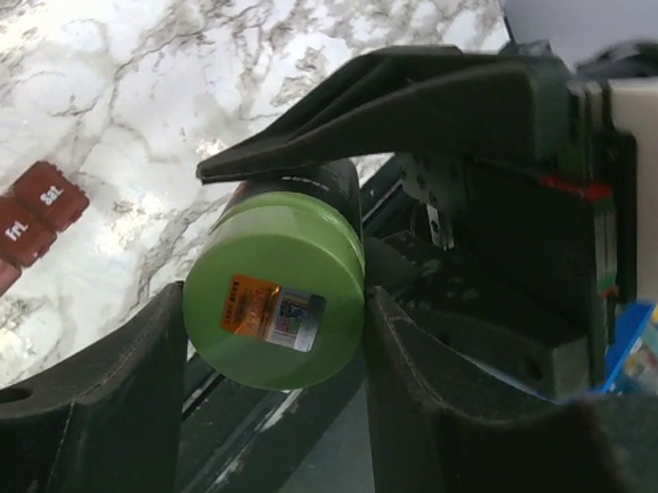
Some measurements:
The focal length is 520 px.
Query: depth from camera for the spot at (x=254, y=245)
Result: 5.1 inches
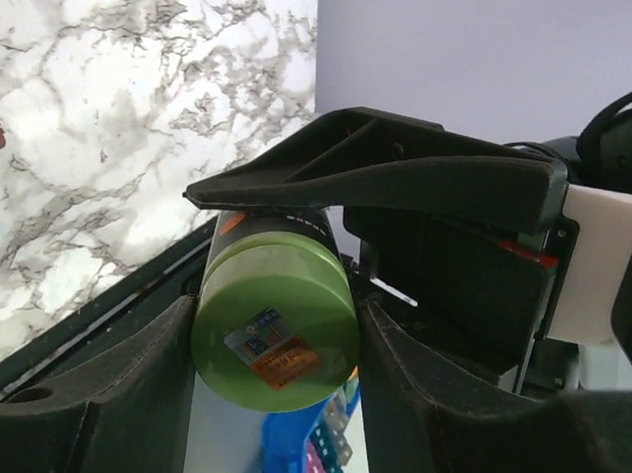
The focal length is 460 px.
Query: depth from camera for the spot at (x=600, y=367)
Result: 14.3 inches
